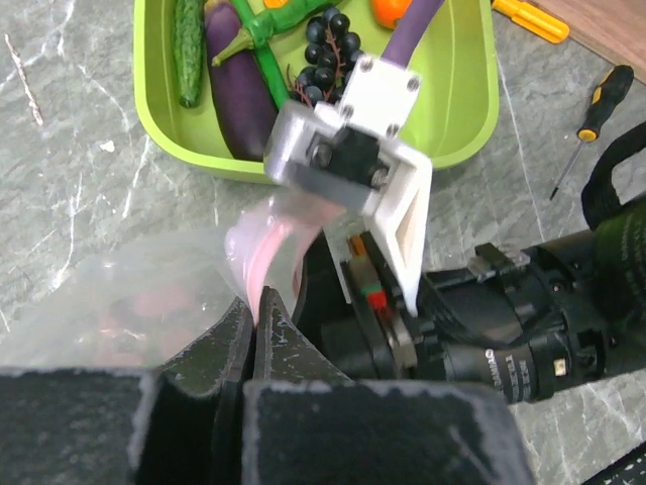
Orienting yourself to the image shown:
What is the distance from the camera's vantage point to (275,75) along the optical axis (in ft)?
1.21

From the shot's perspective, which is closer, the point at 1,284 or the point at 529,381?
the point at 529,381

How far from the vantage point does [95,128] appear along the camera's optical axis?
375mm

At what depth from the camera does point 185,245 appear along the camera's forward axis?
36.1 centimetres

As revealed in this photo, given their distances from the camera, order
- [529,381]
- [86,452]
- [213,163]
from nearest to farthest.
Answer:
[86,452] → [529,381] → [213,163]

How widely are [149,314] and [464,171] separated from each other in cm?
30.8

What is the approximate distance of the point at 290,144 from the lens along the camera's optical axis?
137 millimetres

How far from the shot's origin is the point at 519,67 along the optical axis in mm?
456

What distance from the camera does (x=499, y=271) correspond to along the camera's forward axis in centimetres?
17.5

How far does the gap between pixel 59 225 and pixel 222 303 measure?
6.11 inches

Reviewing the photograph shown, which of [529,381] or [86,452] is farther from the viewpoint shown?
[529,381]

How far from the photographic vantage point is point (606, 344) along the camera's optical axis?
0.526 ft

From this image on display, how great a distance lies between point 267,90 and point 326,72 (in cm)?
5.4

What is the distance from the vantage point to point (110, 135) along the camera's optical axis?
0.38 metres

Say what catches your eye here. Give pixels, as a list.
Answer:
- zipper (262, 248)

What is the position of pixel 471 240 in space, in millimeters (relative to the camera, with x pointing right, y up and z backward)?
(131, 1, -401)

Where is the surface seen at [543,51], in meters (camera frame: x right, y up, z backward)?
(0.223, 0.195, -0.465)

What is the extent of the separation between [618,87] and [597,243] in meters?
0.35
